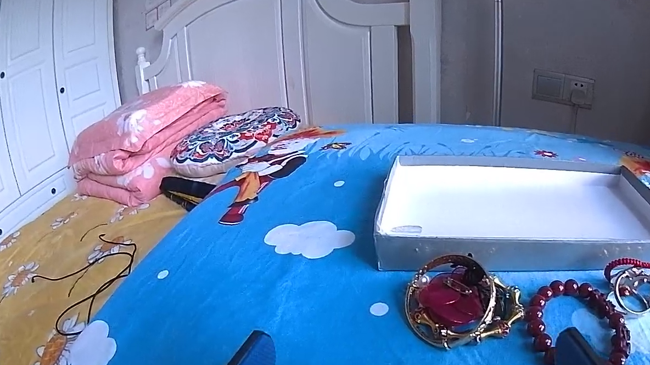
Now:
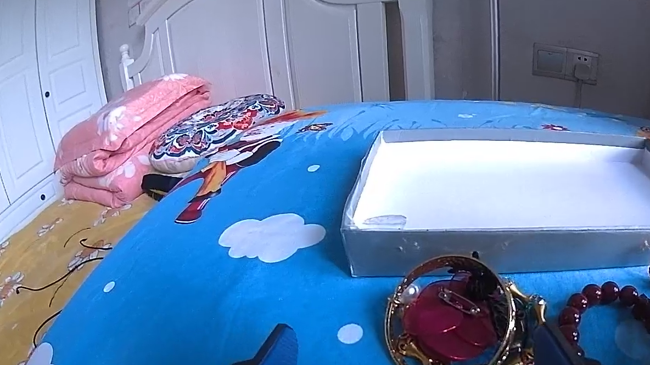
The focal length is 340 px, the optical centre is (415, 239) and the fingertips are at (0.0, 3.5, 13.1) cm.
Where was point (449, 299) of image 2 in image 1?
[451, 284]
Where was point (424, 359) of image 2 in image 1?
[432, 325]
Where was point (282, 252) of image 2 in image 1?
[320, 251]
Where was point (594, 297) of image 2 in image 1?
[558, 290]
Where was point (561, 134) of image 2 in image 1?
[549, 161]
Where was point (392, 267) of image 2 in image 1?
[410, 264]
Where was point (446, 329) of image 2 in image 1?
[448, 302]
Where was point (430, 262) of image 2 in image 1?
[438, 259]
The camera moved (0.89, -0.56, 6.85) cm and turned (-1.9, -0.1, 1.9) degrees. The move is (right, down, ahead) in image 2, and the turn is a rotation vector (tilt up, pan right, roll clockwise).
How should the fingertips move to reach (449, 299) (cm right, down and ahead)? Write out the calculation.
In image 1: (451, 284)
Lens distortion: small
Corrected for the turn = (451, 284) rotated by (1.9, 0.1, -1.9) degrees = (453, 271)
Disparity in y = 271 - 299 = -28 px
Pixels from centre = 271 - 239 = 32 px
Depth = (focal length * move down - pixels from centre * move ahead) / disparity = (340 * (-0.56) - 32 * 6.85) / (-28) = (-190.4 - 219.2) / (-28) = -409.6 / (-28) = 14.6 cm
Right of the camera = (x - centre x) * depth / focal length = (449 - 415) * 14.6 / 340 = 1.5 cm
Down from the camera = (y - centre y) * depth / focal length = (299 - 239) * 14.6 / 340 = 2.6 cm
From the fingertips = (right, down, depth) - fingertips = (1.5, 2.6, 14.6) - (0.0, 3.5, 13.1) = (1.5, -0.9, 1.5) cm
If I closed now, would that point be between the fingertips? no
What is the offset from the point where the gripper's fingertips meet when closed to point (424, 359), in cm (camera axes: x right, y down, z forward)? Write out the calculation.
In image 1: (432, 325)
Lens distortion: small
Corrected for the turn = (432, 325) rotated by (1.9, 0.1, -1.9) degrees = (435, 312)
Disparity in y = 312 - 359 = -47 px
Pixels from centre = 312 - 239 = 73 px
Depth = (focal length * move down - pixels from centre * move ahead) / disparity = (340 * (-0.56) - 73 * 6.85) / (-47) = (-190.4 - 500.05) / (-47) = -690.45 / (-47) = 14.7 cm
Right of the camera ≈ 0.4 cm
Down from the camera ≈ 5.5 cm
From the fingertips = (right, down, depth) - fingertips = (0.4, 5.5, 14.7) - (0.0, 3.5, 13.1) = (0.4, 2.0, 1.6) cm
If I closed now, would that point be between the fingertips? no
